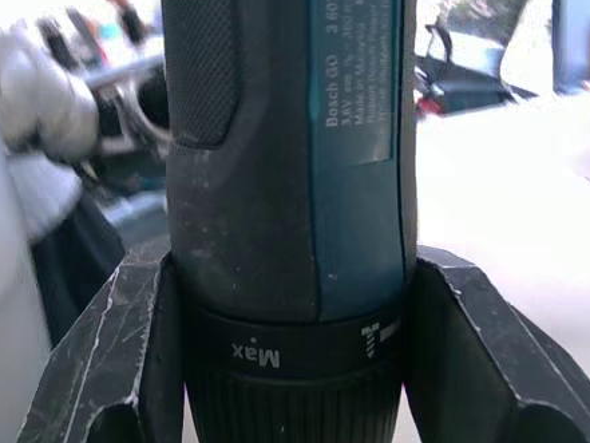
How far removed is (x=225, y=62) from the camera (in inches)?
2.52

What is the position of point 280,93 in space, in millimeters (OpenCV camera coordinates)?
(-2, -16, 64)

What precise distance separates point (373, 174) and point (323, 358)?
0.090ft

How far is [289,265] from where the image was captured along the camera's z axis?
0.071 metres

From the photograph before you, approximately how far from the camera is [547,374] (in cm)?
6.3

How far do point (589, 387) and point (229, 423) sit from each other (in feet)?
0.169

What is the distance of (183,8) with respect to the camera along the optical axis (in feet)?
0.212

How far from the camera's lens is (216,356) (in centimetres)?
8.0

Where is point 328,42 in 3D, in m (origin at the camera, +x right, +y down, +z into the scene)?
(0.004, -0.021, 0.062)

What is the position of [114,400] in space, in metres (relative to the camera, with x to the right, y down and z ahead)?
(-0.020, 0.020, 0.057)

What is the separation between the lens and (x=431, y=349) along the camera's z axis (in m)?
0.078

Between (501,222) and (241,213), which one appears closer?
(241,213)

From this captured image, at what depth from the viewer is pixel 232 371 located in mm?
80

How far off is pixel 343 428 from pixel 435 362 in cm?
1.8

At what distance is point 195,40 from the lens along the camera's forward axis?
6.5 centimetres

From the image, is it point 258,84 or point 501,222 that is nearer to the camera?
point 258,84

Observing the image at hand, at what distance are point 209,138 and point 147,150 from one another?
0.332 metres

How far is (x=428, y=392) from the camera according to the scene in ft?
0.262
